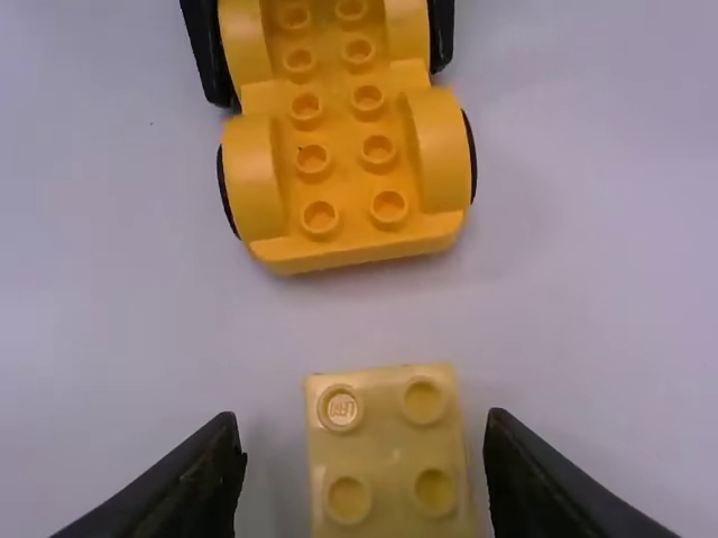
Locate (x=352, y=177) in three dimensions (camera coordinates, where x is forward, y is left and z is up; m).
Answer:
(0.110, 0.002, 0.024)

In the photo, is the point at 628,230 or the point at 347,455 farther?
the point at 628,230

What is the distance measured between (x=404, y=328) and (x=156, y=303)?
0.069 meters

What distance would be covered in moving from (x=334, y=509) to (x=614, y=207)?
0.359ft

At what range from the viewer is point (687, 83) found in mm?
140

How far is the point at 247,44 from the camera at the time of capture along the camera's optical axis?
118 millimetres

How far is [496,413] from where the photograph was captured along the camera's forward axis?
89 mm

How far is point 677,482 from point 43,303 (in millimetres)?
171

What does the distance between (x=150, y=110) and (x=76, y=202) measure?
3.9 centimetres

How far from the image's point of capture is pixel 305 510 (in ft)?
0.338

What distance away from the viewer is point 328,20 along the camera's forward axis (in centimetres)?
12.5

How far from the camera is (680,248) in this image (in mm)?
121

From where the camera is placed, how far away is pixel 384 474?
8.8 cm

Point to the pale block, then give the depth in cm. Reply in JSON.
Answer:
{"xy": [384, 432], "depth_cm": 9.0}

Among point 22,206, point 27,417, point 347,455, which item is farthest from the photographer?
point 22,206

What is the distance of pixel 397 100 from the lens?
4.52 inches

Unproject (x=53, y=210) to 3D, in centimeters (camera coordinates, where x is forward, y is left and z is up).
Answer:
(13.5, 9.5, 2.0)

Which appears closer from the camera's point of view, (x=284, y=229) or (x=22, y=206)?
(x=284, y=229)
